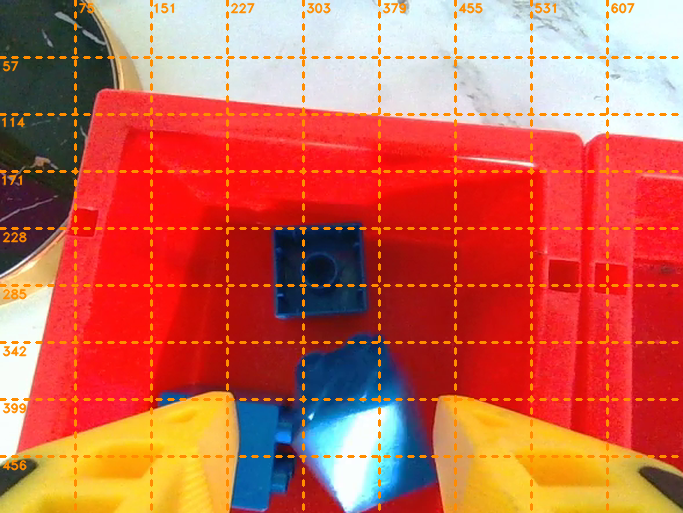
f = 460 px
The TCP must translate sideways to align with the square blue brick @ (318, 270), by 8mm left.
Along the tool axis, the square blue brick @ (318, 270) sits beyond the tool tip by 77mm.
